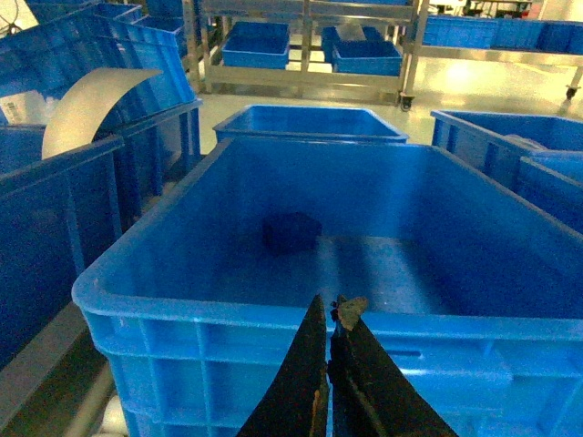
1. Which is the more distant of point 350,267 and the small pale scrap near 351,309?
That would be point 350,267.
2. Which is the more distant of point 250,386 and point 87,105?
That would be point 87,105.
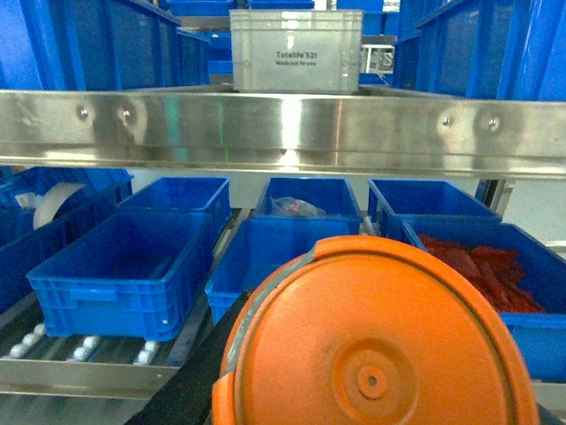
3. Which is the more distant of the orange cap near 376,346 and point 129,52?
That would be point 129,52.
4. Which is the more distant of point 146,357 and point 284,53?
That would be point 284,53.
